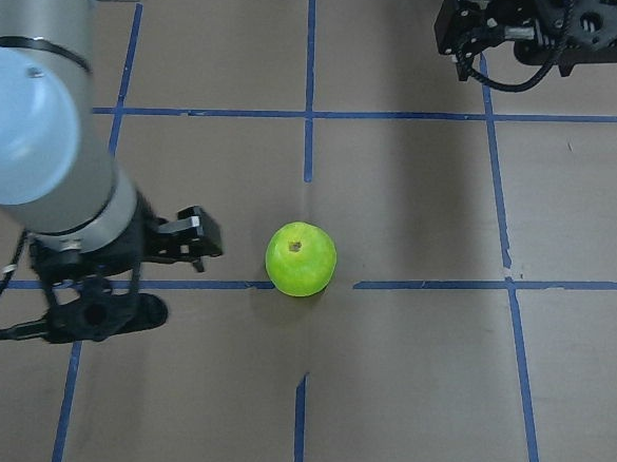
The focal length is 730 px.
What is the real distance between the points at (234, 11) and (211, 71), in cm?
11.0
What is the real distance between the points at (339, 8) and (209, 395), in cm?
56.8
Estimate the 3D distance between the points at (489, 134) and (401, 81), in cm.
14.0
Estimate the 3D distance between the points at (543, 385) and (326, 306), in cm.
25.5
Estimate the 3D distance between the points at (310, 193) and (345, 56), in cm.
22.3
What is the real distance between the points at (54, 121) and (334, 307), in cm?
49.6
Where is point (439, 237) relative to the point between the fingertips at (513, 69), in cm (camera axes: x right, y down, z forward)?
-4.2, 17.0, 23.4
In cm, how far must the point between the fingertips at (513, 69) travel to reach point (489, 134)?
32.1
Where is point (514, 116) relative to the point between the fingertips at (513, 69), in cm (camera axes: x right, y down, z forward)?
6.8, 1.6, 33.2
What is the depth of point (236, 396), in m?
0.788
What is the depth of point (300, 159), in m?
0.936
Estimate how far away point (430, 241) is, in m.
0.888
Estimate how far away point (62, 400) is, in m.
0.773
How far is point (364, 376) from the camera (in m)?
0.802
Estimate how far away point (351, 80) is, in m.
0.998
